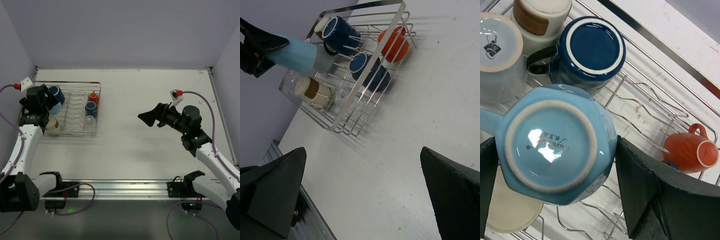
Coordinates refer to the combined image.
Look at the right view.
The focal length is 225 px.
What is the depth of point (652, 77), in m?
0.406
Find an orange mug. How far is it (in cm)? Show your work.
Pixel: (691, 148)
Edge pixels: (669, 162), (710, 141)
Span in pixels = sqrt((710 - 669)**2 + (162 - 141)**2) = 46 px
Actual span ~ 6.2 cm
Depth = focal length * actual span / span in pixels = 225 * 6.2 / 46 = 30.3 cm
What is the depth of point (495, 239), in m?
0.303
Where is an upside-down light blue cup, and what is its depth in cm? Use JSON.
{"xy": [554, 146], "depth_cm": 11.8}
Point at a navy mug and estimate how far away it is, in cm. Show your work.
Pixel: (589, 46)
Edge pixels: (561, 35), (603, 86)
Span in pixels = sqrt((603 - 561)**2 + (86 - 35)**2) = 66 px
Actual span ~ 7.8 cm
Depth = focal length * actual span / span in pixels = 225 * 7.8 / 66 = 26.6 cm
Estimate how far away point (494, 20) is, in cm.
22.7
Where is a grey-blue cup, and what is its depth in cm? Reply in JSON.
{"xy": [490, 46], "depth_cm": 22.8}
